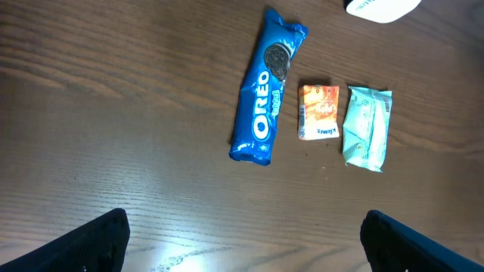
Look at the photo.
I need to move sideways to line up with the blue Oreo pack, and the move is 2.8 cm right.
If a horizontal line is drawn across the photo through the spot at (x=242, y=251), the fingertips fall above it.
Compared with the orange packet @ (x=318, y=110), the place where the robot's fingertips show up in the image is lower.
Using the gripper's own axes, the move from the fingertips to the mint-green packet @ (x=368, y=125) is 18.3 cm right, 7.1 cm down and 26.0 cm forward.
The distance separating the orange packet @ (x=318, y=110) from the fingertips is 26.6 cm.
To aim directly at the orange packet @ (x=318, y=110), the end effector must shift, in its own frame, down.
